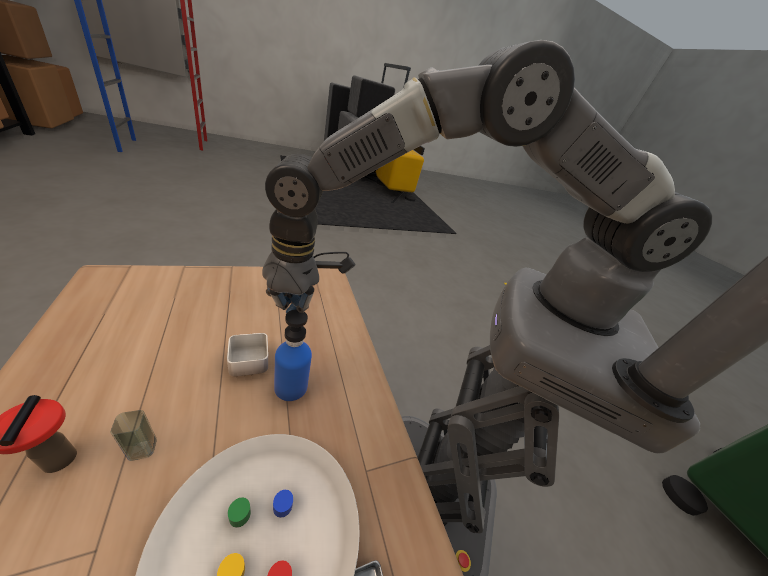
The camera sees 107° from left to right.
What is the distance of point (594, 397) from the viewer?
14.69 inches

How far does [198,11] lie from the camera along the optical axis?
370.5 cm

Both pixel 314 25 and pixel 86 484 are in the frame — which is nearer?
pixel 86 484

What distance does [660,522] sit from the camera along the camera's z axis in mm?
1316

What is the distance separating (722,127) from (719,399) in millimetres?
6745

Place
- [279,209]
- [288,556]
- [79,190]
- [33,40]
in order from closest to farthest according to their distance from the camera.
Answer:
[279,209] < [288,556] < [79,190] < [33,40]

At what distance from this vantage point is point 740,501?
4.007ft

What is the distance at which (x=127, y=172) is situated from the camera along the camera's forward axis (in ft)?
9.229

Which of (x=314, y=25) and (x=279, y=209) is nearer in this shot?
(x=279, y=209)

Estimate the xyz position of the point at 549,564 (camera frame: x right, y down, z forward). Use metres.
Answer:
(0.634, 1.060, 1.088)

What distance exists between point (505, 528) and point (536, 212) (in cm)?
552.2

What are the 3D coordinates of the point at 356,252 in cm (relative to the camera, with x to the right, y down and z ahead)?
(-25.4, -32.8, 262.7)

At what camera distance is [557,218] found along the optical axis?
17.986ft

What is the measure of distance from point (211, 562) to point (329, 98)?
207.89 inches

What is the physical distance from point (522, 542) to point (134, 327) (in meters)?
1.515

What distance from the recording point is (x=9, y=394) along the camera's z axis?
1.529 ft

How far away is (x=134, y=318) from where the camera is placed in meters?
0.635

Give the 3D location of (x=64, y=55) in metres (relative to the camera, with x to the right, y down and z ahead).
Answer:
(-4.016, -2.923, 3.570)

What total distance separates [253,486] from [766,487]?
196.8 centimetres

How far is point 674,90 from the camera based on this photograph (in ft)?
20.539

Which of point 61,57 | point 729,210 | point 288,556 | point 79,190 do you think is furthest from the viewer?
point 729,210

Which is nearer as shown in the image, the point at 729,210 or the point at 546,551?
the point at 546,551

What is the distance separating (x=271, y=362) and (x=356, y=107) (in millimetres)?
4258
